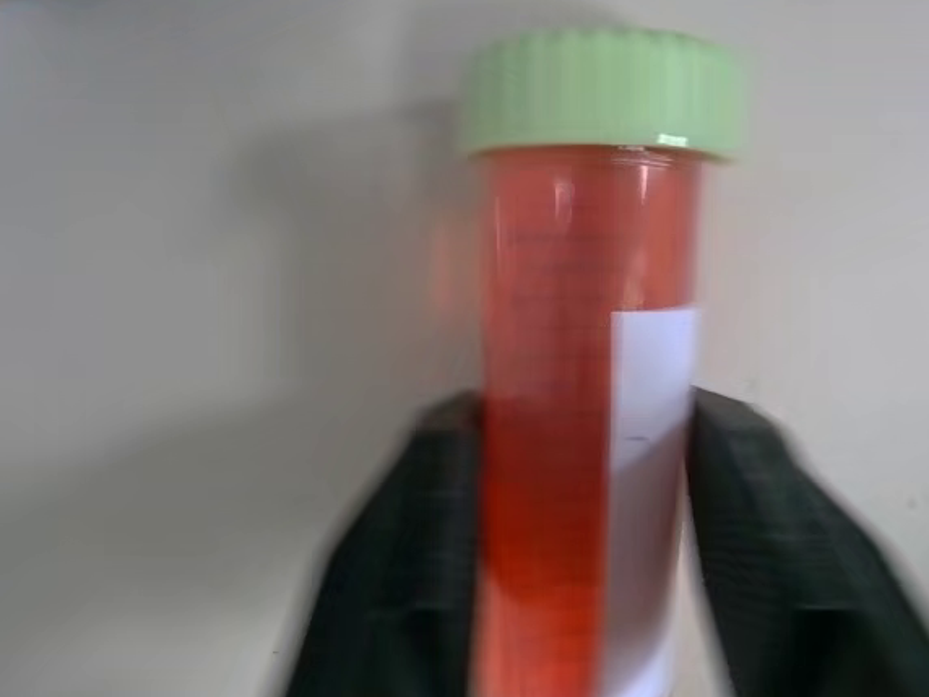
What's the range from the camera to the light green screw cap?
1: 26 cm
2: 17 cm
3: 11 cm
4: 8 cm
4
